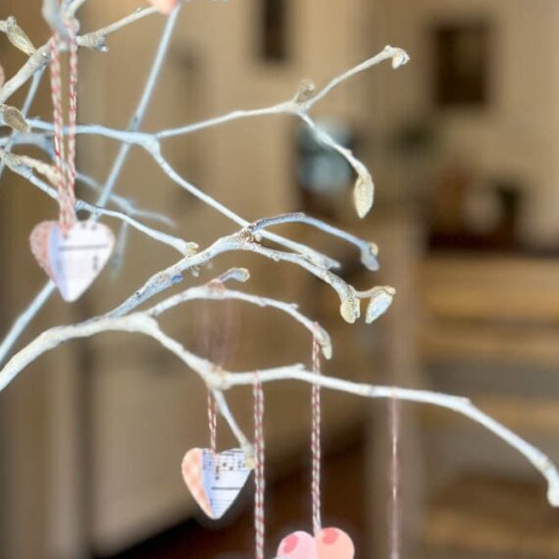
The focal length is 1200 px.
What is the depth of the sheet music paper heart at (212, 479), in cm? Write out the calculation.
Opposite edges: (212, 450), (212, 520)
Physical size ≈ 3.0 cm
Apparent size = 520 − 450 = 70 px
Distance from the camera = focal length × physical size ÷ apparent size = 1200 × 3.0 ÷ 70 = 51.4 cm
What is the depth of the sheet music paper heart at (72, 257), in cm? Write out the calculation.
Opposite edges: (29, 243), (115, 243)
Physical size ≈ 3.4 cm
Apparent size = 115 − 29 = 86 px
Distance from the camera = focal length × physical size ÷ apparent size = 1200 × 3.4 ÷ 86 = 47.4 cm
